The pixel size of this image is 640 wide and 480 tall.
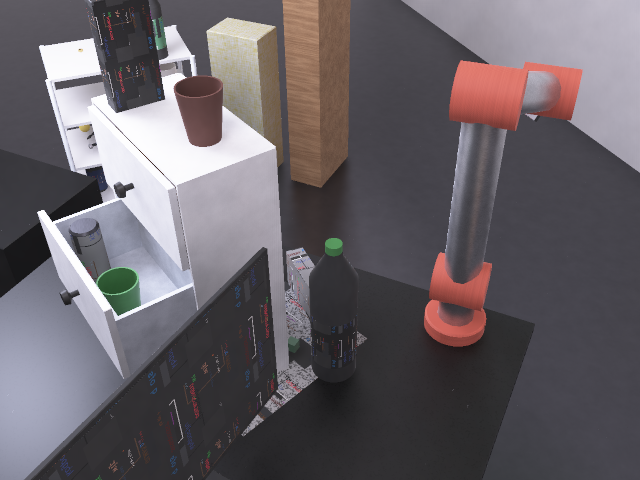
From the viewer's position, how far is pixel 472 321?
1.40m

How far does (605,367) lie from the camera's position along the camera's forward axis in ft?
8.36

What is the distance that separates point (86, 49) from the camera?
8.472 ft

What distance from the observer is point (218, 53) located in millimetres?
3216

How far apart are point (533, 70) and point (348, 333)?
0.59 meters

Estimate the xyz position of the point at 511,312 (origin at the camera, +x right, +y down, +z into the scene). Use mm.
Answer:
(774, 293, 2775)

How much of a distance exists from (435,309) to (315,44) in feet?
6.18

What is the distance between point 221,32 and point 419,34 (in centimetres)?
223.9

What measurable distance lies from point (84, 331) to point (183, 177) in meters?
0.61

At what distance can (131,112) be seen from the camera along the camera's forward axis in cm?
113.7

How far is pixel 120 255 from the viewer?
1361 millimetres

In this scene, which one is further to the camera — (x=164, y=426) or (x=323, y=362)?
(x=323, y=362)

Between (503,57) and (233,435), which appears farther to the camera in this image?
(503,57)

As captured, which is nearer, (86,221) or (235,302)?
(235,302)

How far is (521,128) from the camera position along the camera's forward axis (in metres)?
3.92

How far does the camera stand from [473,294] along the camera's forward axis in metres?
1.31

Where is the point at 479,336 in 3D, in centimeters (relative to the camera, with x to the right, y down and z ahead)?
(32.5, 19.6, 139.8)
